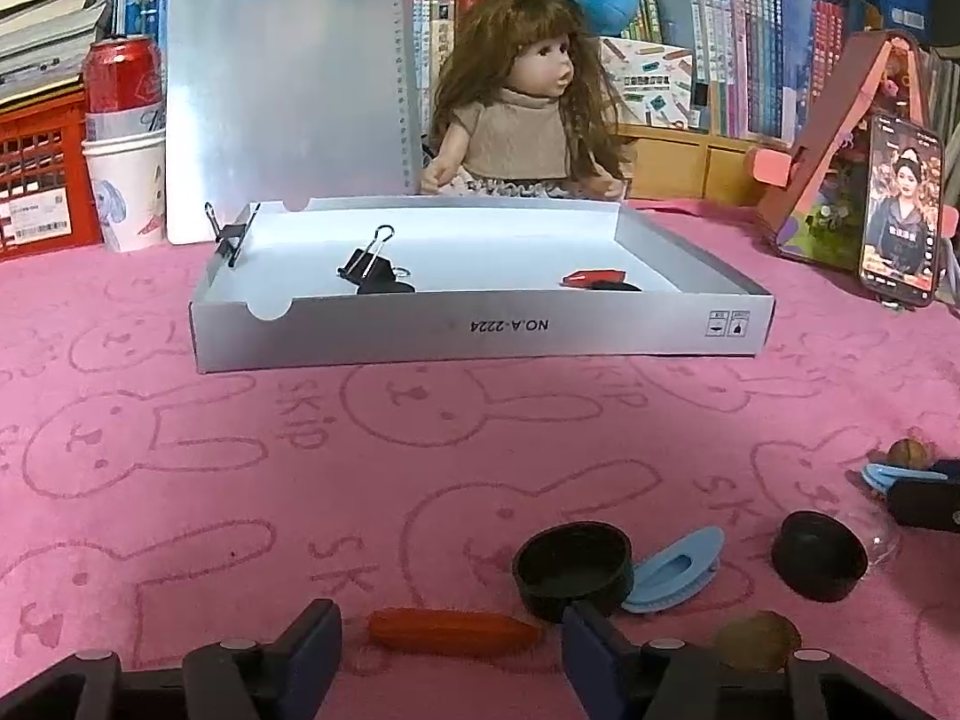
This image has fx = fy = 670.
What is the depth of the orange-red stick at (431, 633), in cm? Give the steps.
Actual span ≈ 4.6 cm
Endpoints: (365, 629), (542, 640)
Span in pixels = √((542 - 365)² + (640 - 629)²) = 177 px
Distance = focal length × actual span / span in pixels = 670 × 4.6 / 177 = 17.4 cm
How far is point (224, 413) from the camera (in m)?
0.266
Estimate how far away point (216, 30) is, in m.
0.462
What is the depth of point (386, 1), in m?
0.506
